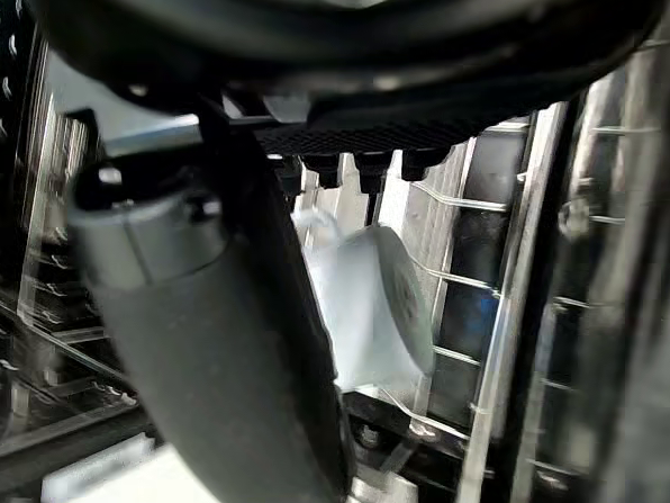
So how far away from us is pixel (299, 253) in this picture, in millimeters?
It's about 64 mm away.

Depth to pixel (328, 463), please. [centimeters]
Maybe 6.8 cm.

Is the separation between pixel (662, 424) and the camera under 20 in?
yep

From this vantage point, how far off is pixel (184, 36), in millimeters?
The depth is 45 mm.

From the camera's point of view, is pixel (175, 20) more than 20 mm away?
yep

